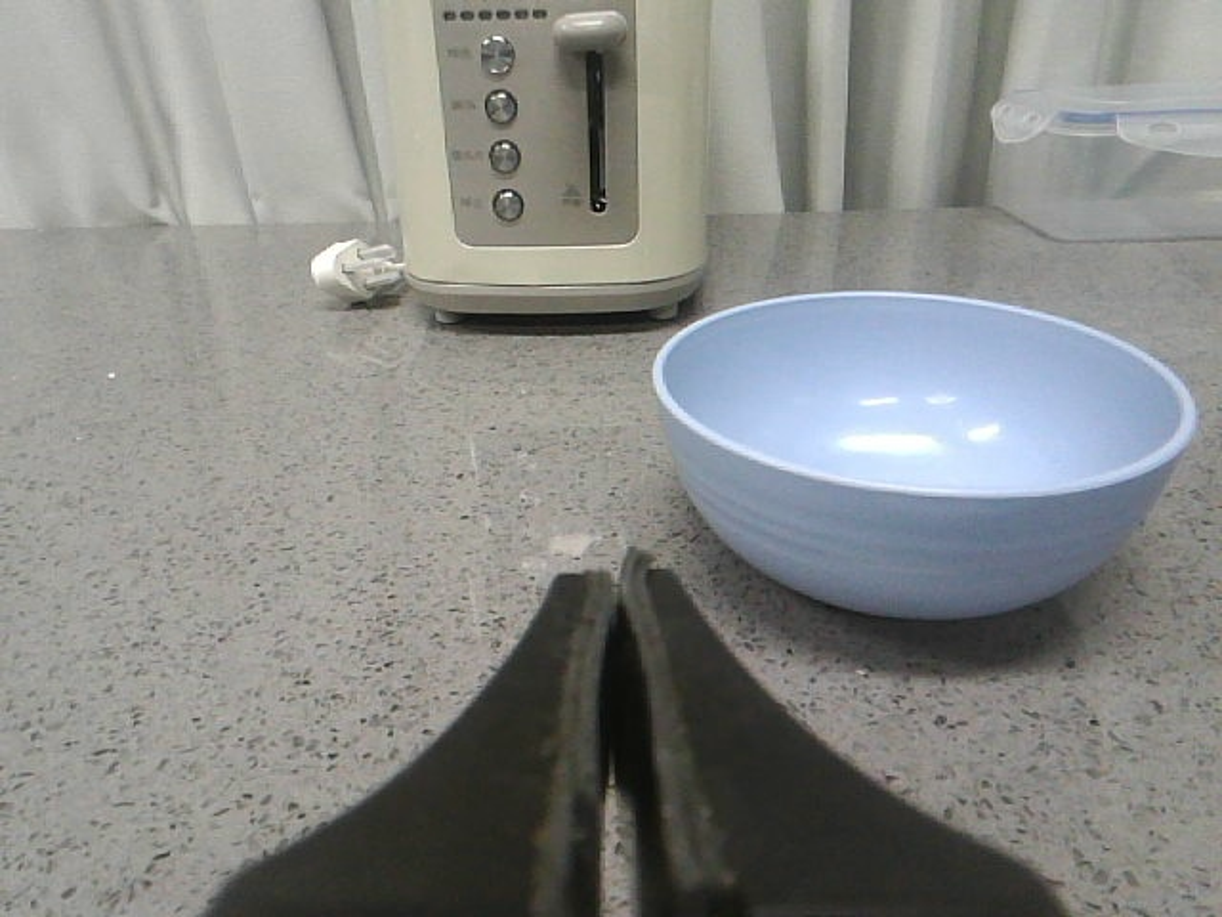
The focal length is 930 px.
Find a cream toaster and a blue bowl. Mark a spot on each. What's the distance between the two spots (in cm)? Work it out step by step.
Cream toaster: at (550, 155), depth ≈ 40.3 cm
Blue bowl: at (927, 446), depth ≈ 30.1 cm
Difference in the image plane ≈ 17.6 cm
Depth difference = 40.3 - 30.1 = 10.2 cm
Distance = √(difference in the image plane² + depth difference²) = √(17.6² + 10.2²) = 20.3 cm
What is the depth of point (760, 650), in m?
0.234
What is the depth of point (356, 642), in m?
0.240
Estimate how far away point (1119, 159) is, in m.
0.541
